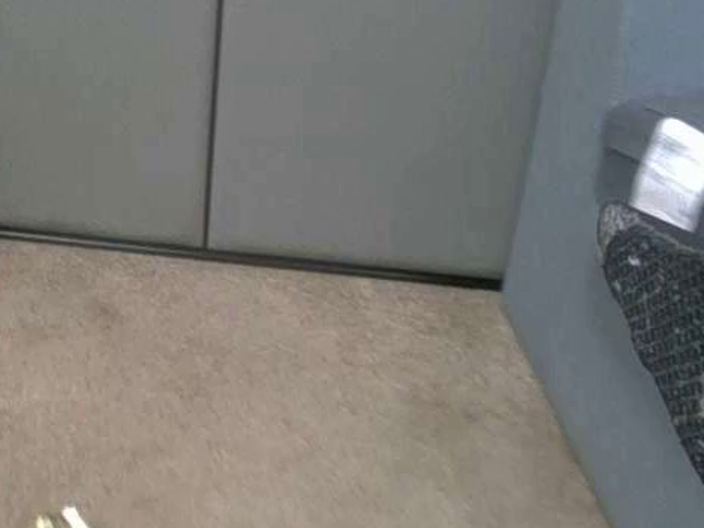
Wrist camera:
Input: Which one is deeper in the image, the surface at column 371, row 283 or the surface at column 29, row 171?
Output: the surface at column 371, row 283
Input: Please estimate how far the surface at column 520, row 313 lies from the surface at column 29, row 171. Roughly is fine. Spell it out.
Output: six hundred twenty-eight millimetres
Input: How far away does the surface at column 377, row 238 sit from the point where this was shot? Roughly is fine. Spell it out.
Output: nine hundred sixty-seven millimetres
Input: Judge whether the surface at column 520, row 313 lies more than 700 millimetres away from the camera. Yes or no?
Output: yes
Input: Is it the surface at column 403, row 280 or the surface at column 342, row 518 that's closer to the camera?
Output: the surface at column 342, row 518
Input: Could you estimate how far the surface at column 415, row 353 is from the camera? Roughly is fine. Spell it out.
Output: nine hundred seventeen millimetres
